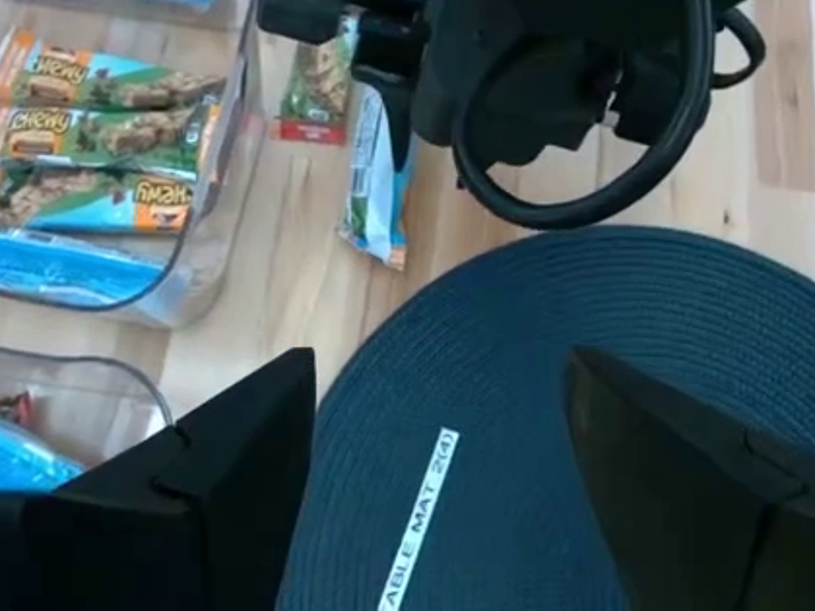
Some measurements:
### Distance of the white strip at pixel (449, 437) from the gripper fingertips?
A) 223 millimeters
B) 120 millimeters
A)

